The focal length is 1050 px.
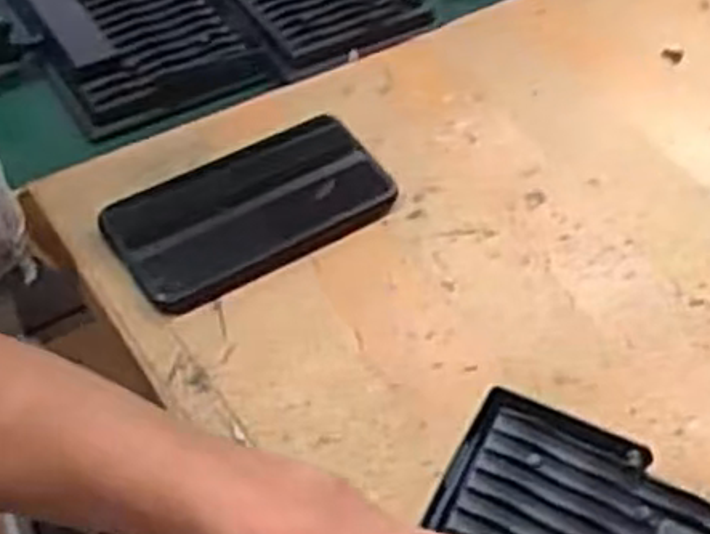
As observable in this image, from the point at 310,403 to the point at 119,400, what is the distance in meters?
0.124

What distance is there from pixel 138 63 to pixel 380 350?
28.4 centimetres

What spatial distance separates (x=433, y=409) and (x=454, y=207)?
0.146 metres

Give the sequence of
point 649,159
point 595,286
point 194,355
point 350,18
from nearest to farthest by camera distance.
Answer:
point 194,355 < point 595,286 < point 649,159 < point 350,18

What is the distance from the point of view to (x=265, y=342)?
1.796 ft

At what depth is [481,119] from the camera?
0.677 m

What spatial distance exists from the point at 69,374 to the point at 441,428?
0.619 feet

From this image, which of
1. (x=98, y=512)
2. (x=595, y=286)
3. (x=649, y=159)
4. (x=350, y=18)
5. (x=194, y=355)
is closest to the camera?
(x=98, y=512)

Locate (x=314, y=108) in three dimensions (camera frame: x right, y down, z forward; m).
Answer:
(-0.025, -0.100, 0.658)

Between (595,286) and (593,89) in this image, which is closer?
(595,286)

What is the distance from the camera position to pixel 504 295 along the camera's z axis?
1.913ft

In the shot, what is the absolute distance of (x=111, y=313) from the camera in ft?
1.826

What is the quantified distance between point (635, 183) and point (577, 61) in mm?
127

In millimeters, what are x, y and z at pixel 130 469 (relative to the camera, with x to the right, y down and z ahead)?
(-86, 77, 405)

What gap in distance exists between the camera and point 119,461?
40.5cm

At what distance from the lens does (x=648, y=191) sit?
0.644 m

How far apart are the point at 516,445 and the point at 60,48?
42.6cm

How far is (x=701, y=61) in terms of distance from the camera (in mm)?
736

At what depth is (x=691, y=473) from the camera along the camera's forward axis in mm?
523

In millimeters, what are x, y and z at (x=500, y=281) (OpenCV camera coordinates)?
(82, 8, 590)

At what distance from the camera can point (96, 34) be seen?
70.3cm

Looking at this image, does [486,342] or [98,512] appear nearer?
[98,512]

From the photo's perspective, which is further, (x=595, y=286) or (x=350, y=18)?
(x=350, y=18)
